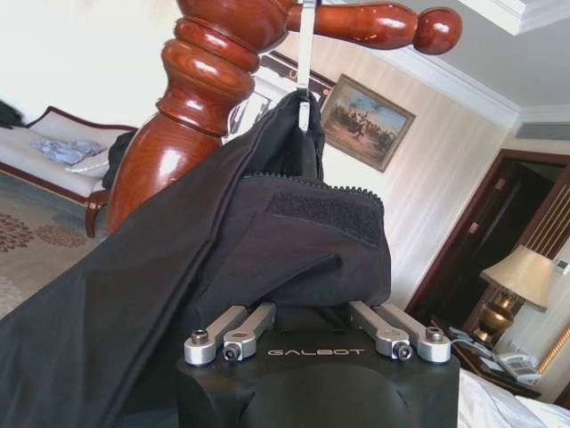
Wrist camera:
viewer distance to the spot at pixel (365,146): 3.3 meters
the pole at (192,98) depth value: 0.3 meters
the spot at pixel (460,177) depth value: 3.5 meters
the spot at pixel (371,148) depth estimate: 3.4 meters
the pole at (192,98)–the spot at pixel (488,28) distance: 2.8 meters
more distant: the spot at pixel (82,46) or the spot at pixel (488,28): the spot at pixel (82,46)
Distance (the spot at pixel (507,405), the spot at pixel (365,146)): 2.4 meters
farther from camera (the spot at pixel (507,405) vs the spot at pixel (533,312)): the spot at pixel (533,312)
